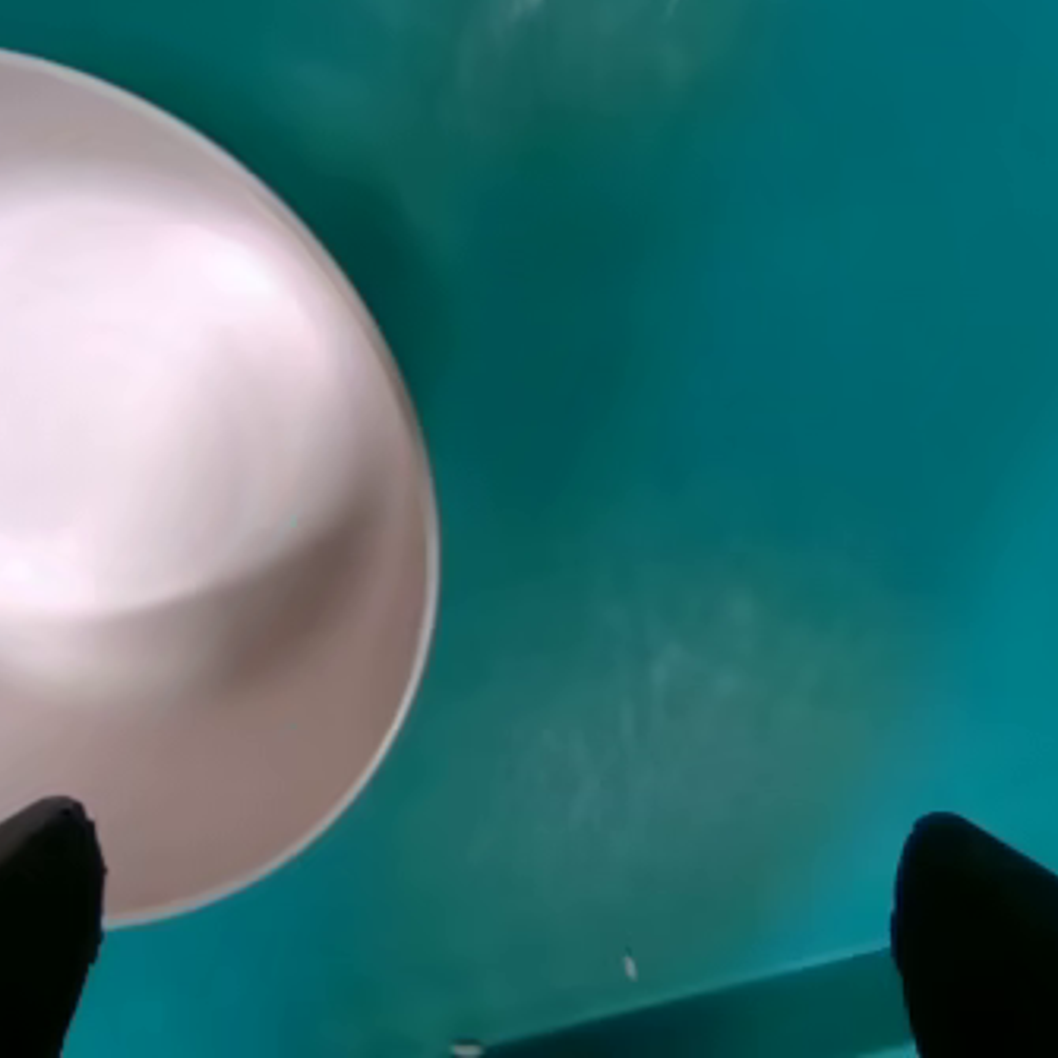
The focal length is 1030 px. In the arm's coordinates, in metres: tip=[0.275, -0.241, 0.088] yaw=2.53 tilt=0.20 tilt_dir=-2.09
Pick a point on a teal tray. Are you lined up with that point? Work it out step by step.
Teal tray: at (901, 247)
Spot straight below the gripper: (508, 555)
Error right in the image ≈ 0.063 m
Error up in the image ≈ 0.053 m
Image right, in the arm's axes = (cos(yaw), sin(yaw)) = (cos(2.53), sin(2.53)) = (-0.819, 0.574)
Image up, in the arm's axes = (-sin(yaw), cos(yaw)) = (-0.574, -0.819)
Move = error right · image right + error up · image up = 0.063 · (-0.819, 0.574) + 0.053 · (-0.574, -0.819) = (-0.082, -0.007) m
New position = tip + move = (0.275, -0.241) + (-0.082, -0.007) = (0.193, -0.248) m
Length of the move = √((-0.082)² + (-0.007)²) = 0.082 m
Lined up (within 0.02 m)? 0.082 ≥ 0.02, so no
